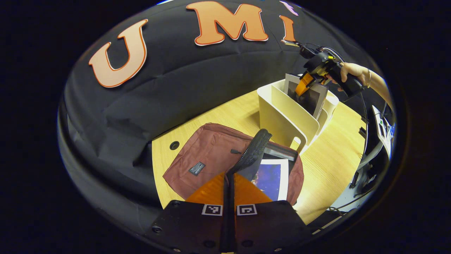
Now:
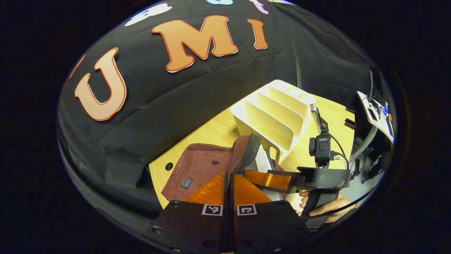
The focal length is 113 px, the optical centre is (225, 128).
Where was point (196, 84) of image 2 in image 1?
[221, 62]
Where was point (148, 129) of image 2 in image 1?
[160, 102]
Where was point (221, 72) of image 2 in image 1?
[248, 56]
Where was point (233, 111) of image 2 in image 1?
[260, 93]
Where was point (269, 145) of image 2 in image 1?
[294, 134]
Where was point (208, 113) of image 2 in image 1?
[226, 94]
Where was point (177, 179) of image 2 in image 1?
[185, 162]
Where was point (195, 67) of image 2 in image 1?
[224, 45]
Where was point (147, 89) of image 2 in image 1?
[168, 58]
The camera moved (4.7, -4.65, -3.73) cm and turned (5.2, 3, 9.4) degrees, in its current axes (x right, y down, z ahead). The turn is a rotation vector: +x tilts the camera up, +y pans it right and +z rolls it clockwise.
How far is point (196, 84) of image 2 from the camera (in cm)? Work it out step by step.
Same point in image 1: (221, 62)
Lens distortion: too large to triangulate
Depth by eye ≈ 47.6 cm
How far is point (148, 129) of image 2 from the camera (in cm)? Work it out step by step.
Same point in image 1: (160, 102)
Lens distortion: too large to triangulate
Depth by eye ≈ 43.9 cm
